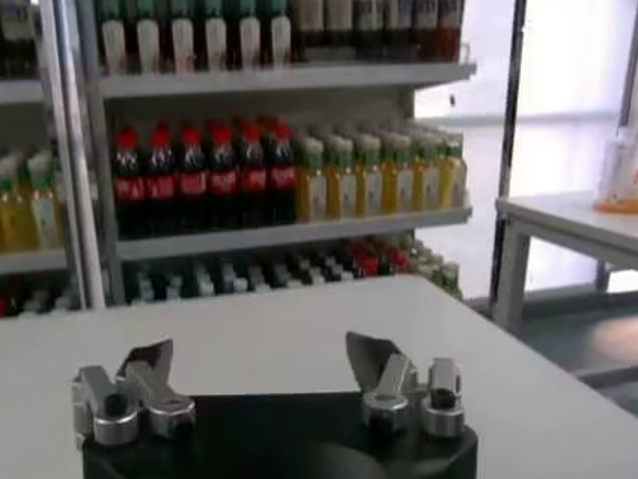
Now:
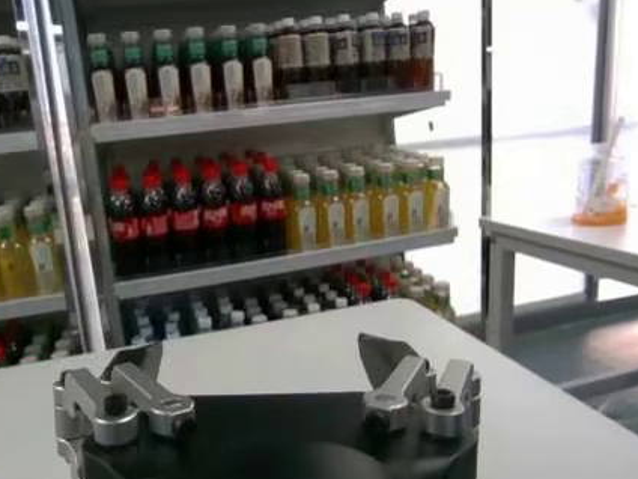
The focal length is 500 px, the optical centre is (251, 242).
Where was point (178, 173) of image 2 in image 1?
[187, 135]
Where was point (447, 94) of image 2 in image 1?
[473, 67]
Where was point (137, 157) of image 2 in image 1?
[146, 115]
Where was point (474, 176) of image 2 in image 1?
[494, 156]
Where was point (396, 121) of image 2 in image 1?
[417, 93]
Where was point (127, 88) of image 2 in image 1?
[138, 41]
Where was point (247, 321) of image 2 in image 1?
[250, 289]
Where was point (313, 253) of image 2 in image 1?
[321, 225]
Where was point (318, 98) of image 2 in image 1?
[337, 64]
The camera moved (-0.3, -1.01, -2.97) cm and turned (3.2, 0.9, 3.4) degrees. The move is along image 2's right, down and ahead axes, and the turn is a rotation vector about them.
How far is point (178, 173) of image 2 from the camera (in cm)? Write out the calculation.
In image 1: (187, 135)
Lens distortion: small
Corrected for the turn = (187, 135) rotated by (-3.2, -0.9, -3.4) degrees = (174, 168)
Disparity in y = 168 - 173 = -5 px, too small to triangulate
Depth ≈ 116.4 cm
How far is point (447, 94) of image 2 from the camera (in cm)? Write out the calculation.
In image 1: (473, 67)
Lens distortion: small
Corrected for the turn = (473, 67) rotated by (-3.2, -0.9, -3.4) degrees = (450, 87)
Disparity in y = 87 - 94 = -7 px, too small to triangulate
Depth ≈ 126.0 cm
